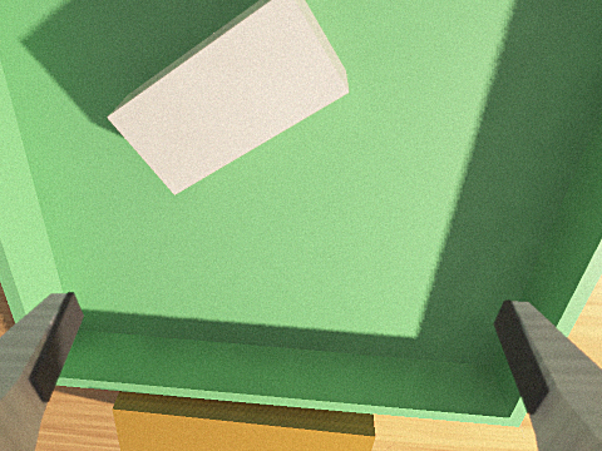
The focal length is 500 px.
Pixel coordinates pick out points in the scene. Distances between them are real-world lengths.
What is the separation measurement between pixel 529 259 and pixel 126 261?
0.160 metres

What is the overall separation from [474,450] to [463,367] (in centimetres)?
7.5

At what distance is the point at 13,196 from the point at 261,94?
98 mm

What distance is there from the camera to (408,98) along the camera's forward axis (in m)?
0.160

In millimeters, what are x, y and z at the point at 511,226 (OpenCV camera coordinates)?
(77, 0, 186)

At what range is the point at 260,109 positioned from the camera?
0.143 metres

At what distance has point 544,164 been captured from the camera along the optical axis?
0.172 m

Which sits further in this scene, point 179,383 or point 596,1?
point 179,383

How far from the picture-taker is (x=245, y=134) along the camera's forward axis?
148 mm

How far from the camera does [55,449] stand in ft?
0.951

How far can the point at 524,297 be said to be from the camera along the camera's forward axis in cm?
20.2

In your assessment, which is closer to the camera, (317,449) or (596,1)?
(596,1)

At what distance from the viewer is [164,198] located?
18.4 cm

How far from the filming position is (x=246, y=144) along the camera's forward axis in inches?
5.88

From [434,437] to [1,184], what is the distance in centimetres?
23.8

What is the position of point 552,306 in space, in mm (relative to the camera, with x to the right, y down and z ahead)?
(89, 29, 181)

